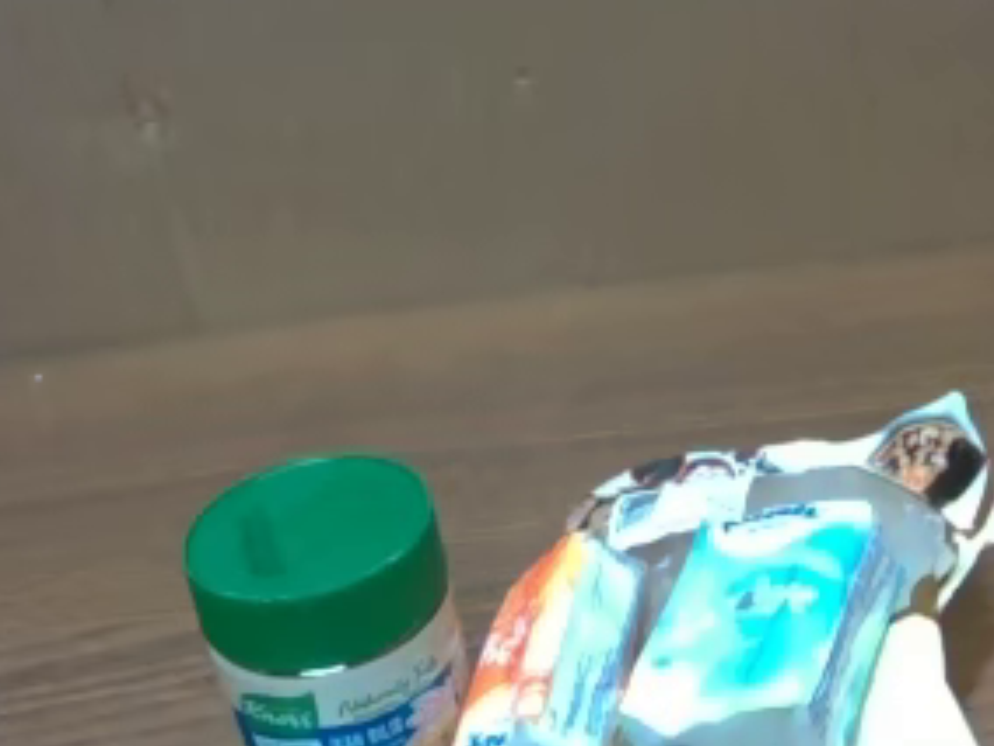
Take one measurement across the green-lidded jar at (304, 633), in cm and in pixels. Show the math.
Physical size ~ 6.0 cm
Edge pixels: (216, 651), (453, 604)
Apparent size = sqrt((453 - 216)**2 + (651 - 604)**2) = 242 px
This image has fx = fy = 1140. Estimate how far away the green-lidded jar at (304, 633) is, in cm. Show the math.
Distance = focal length * physical size / apparent size = 1140 * 6.0 / 242 = 28.3 cm
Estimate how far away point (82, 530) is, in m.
0.459
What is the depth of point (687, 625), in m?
0.276
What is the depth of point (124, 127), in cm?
57.8
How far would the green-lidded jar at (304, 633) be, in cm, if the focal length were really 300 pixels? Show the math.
Distance = focal length * physical size / apparent size = 300 * 6.0 / 242 = 7.4 cm
